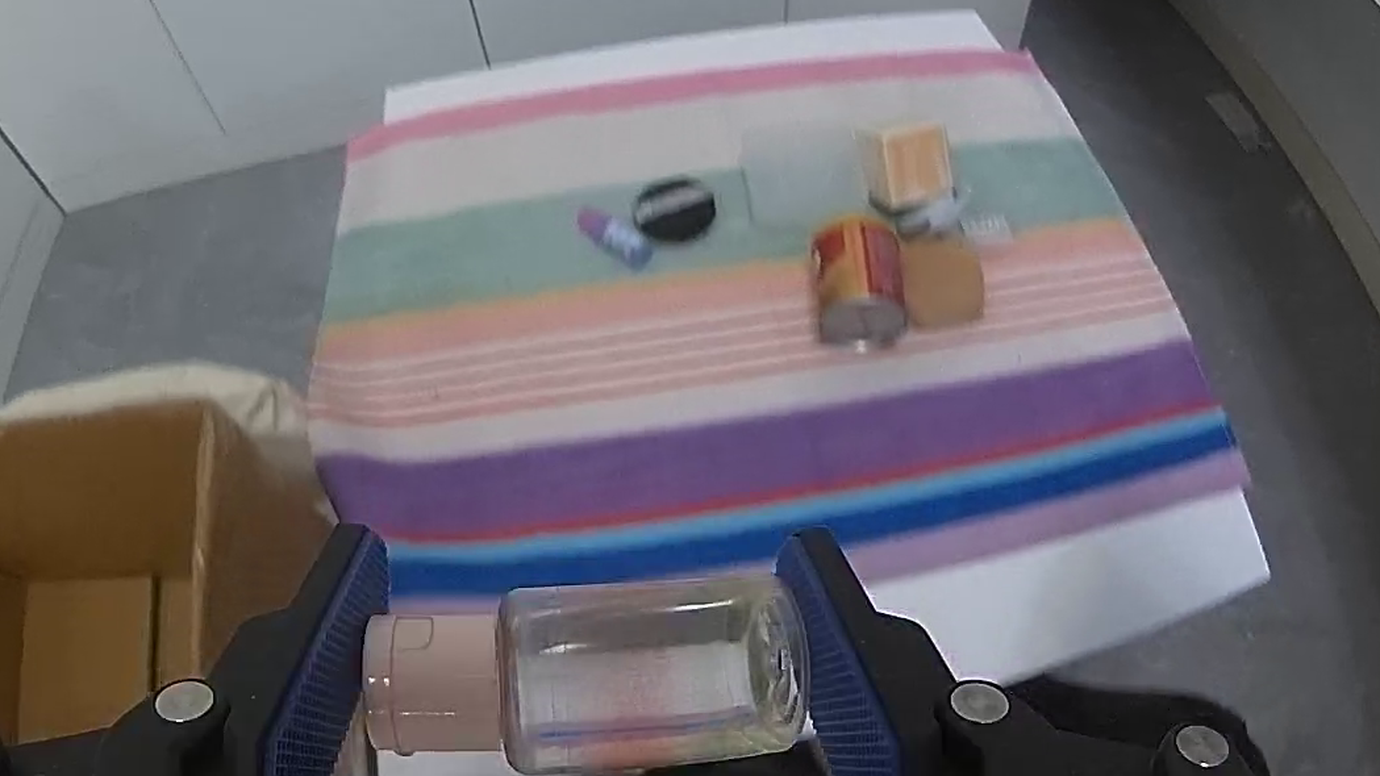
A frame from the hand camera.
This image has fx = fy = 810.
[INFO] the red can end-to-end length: 8.0 cm
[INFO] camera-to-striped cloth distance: 48.8 cm
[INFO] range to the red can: 45.5 cm
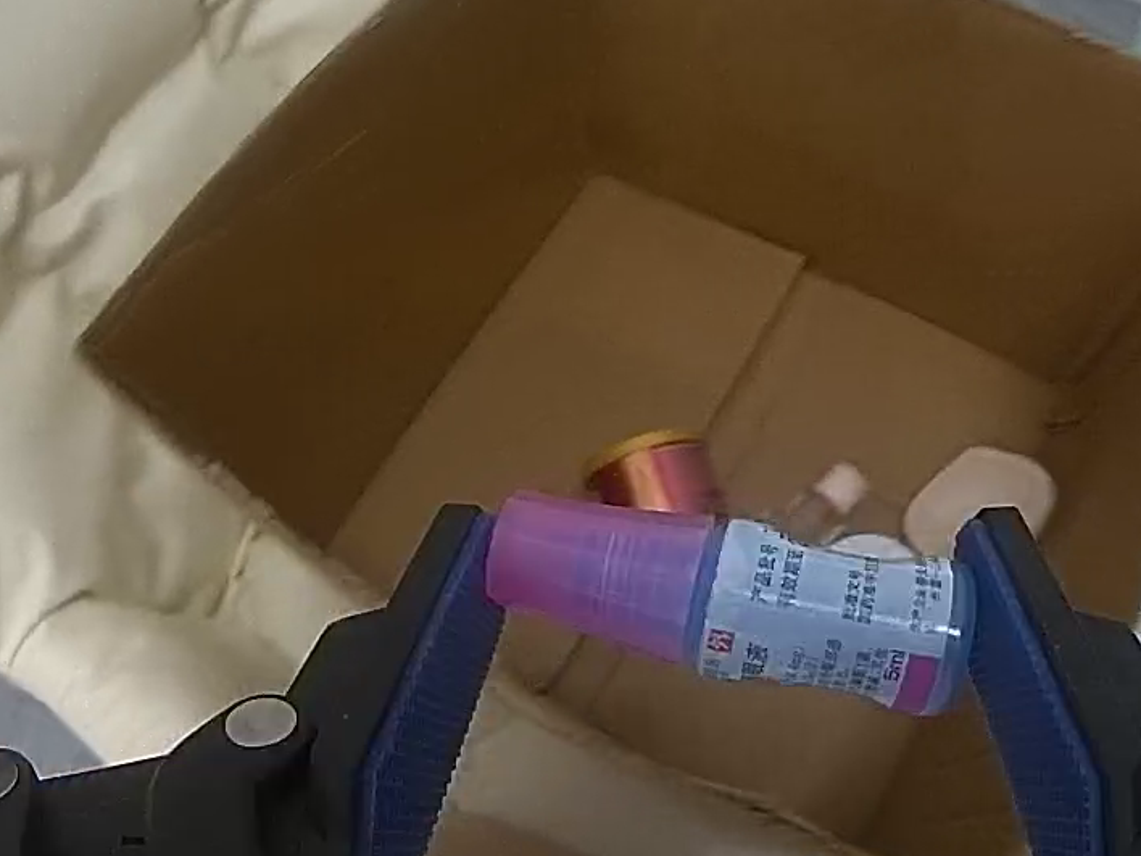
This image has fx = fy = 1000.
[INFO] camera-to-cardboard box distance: 51.1 cm
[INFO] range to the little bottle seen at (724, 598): 10.2 cm
